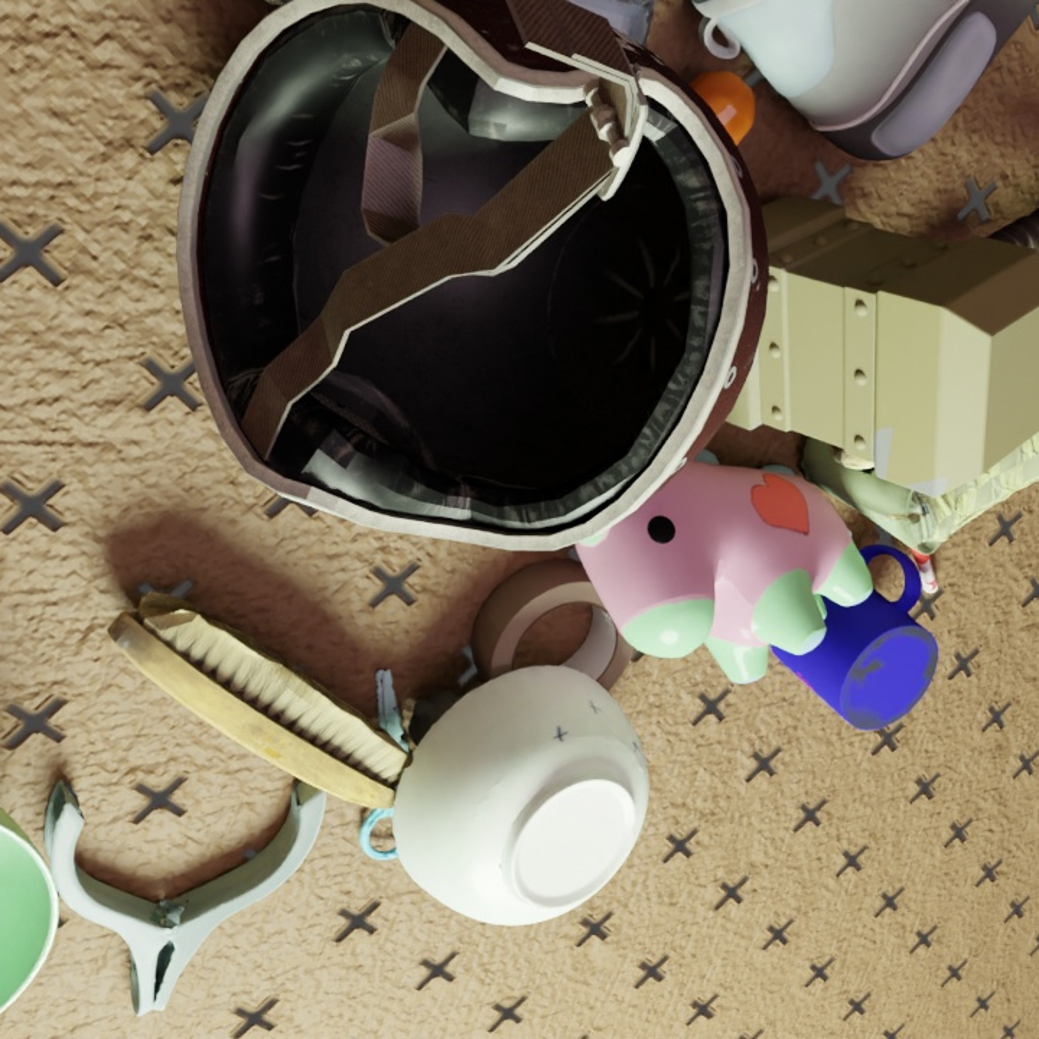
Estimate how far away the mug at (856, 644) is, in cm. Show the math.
Opposite edges: (914, 562), (806, 685)
Actual span ≈ 10.9 cm
Span in the image = √((914 − 806)² + (685 − 562)²) = 164 px
Focal length ≈ 1320 px
Depth = focal length × actual span ÷ span in the image = 1320 × 10.9 ÷ 164 = 87.7 cm
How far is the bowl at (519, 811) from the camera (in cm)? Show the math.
Opposite edges: (521, 668), (521, 926)
Actual span ≈ 14.7 cm
Span in the image = 926 − 668 = 258 px
Depth = focal length × actual span ÷ span in the image = 1320 × 14.7 ÷ 258 = 75.2 cm
